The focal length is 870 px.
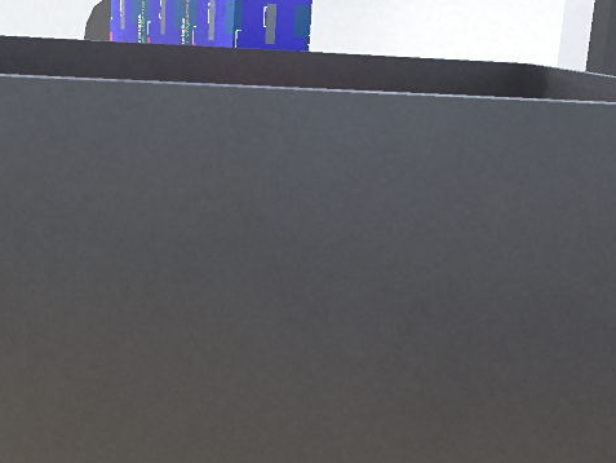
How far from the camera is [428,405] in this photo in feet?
0.95

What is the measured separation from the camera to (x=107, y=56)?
48.4 cm

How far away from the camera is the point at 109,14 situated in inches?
34.11

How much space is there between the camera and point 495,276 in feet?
0.92

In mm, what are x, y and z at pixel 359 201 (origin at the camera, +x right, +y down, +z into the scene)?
(16, -9, 266)

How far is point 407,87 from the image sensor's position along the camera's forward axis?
519 mm

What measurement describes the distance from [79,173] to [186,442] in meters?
0.09

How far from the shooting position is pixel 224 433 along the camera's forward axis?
278mm

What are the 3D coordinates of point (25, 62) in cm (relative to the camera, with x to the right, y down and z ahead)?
(-15.8, -9.4, 47.8)

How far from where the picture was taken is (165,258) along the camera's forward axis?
26.0 cm

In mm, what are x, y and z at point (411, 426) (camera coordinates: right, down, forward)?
(34, 64, 289)

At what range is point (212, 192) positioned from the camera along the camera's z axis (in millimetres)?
258

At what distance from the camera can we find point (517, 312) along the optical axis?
0.28 metres

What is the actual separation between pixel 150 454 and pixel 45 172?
0.313 feet
